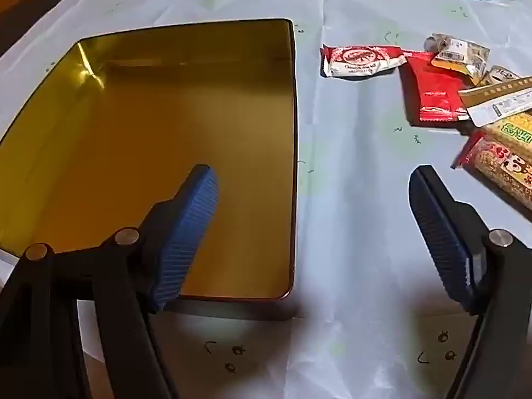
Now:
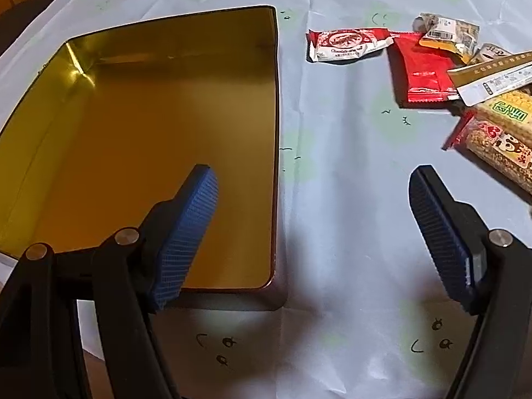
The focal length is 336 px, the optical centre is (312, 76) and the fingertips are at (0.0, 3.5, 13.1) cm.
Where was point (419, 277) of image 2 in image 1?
[425, 289]
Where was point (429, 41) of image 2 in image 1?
[441, 62]
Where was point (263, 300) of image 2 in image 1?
[275, 310]
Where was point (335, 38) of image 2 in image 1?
[349, 54]
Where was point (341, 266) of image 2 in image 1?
[350, 278]
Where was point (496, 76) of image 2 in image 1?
[505, 98]
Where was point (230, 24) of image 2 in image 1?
[246, 35]
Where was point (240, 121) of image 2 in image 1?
[252, 131]
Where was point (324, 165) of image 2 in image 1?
[336, 180]
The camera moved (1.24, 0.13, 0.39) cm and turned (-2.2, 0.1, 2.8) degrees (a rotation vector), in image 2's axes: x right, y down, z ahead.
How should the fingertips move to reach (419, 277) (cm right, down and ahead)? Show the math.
Match in image 1: (425, 289)
Lens distortion: too large to triangulate
Estimated depth ≈ 17.7 cm
Right of the camera ≈ 6.7 cm
Down from the camera ≈ 12.7 cm
Offset = (right, down, depth) − fingertips = (6.7, 12.7, 17.7) − (0.0, 3.5, 13.1) = (6.7, 9.2, 4.6) cm
Would closing now pinch that exact spot? no
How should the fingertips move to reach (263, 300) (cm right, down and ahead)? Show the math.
Match in image 1: (275, 310)
Lens distortion: too large to triangulate
Estimated depth ≈ 14.4 cm
Right of the camera ≈ -2.5 cm
Down from the camera ≈ 11.5 cm
Offset = (right, down, depth) − fingertips = (-2.5, 11.5, 14.4) − (0.0, 3.5, 13.1) = (-2.5, 8.0, 1.3) cm
Would closing now pinch that exact spot? no
